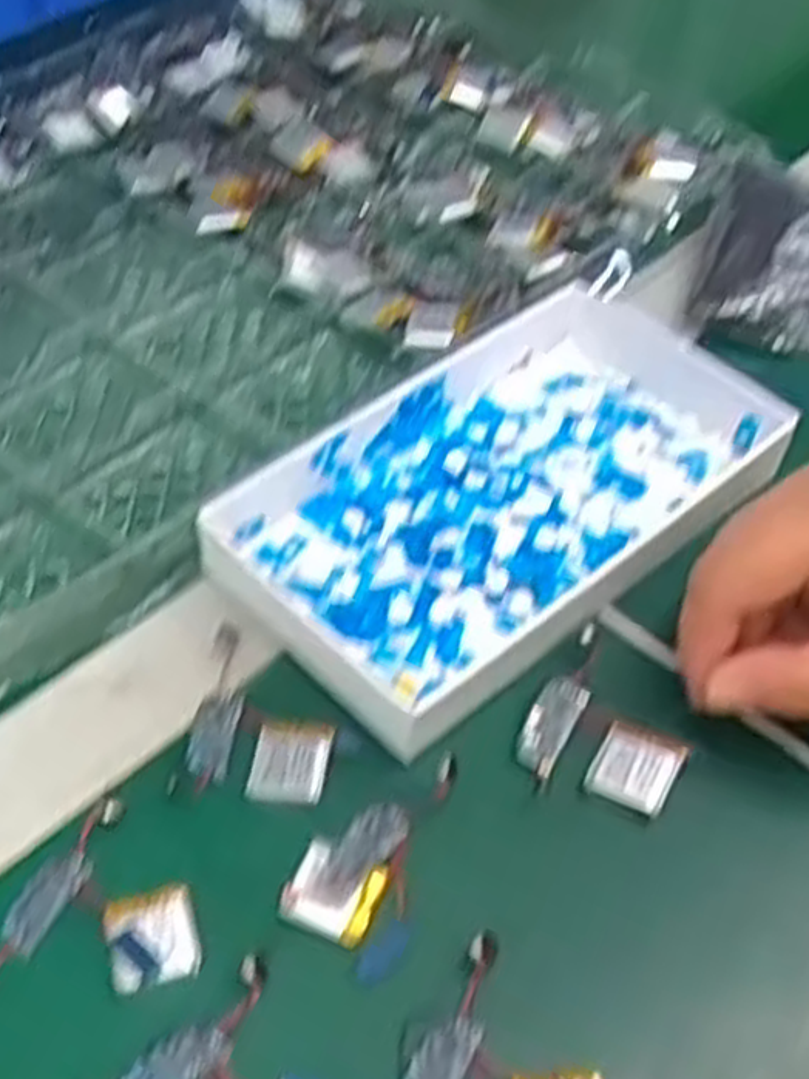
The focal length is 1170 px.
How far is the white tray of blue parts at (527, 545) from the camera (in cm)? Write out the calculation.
Endpoints: (281, 648), (683, 337)
Physical span ≈ 16.6 cm
Span in pixels = √((683 − 281)² + (648 − 337)²) = 508 px
Depth = focal length × physical span / span in pixels = 1170 × 16.6 / 508 = 38.2 cm
